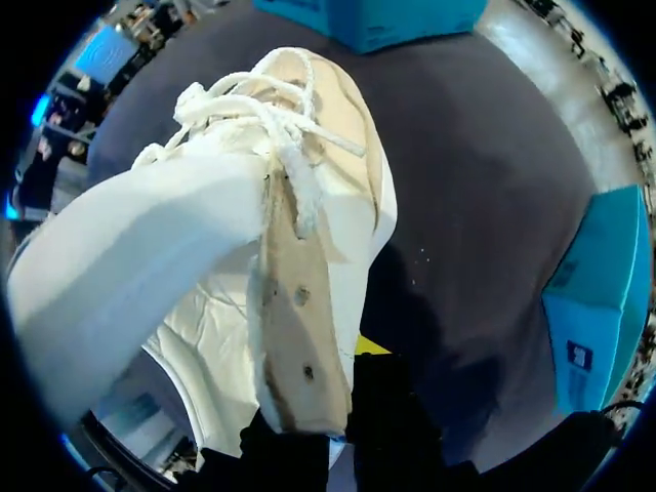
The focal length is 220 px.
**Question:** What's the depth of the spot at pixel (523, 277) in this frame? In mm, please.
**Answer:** 196

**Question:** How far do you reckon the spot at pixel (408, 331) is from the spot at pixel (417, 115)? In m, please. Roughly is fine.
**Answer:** 0.24

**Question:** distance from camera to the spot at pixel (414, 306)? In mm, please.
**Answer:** 203

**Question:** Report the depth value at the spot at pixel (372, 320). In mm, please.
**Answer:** 205

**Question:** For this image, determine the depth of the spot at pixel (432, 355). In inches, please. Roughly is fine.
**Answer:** 8

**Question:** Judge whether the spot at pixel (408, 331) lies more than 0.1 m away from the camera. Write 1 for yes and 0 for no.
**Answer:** 1

